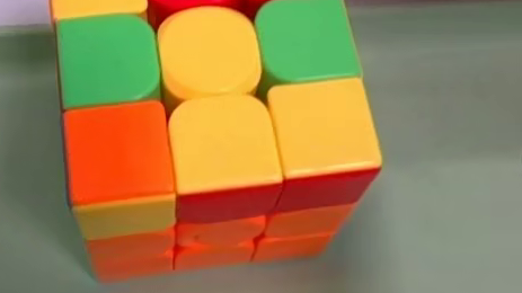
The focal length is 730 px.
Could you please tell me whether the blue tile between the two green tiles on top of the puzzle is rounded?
It's rounded, but yellow, not blue.
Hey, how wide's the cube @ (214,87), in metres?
0.019
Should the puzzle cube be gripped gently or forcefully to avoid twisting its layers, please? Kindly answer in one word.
Gently
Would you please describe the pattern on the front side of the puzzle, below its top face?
It has a grid of tiles, with a yellow tile and two red ones above rows of orange.
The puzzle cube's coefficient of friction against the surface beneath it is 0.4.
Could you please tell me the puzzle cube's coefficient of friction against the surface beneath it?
It is 0.4.
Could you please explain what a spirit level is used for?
A spirit level is used to check whether a surface is perfectly horizontal or vertical.
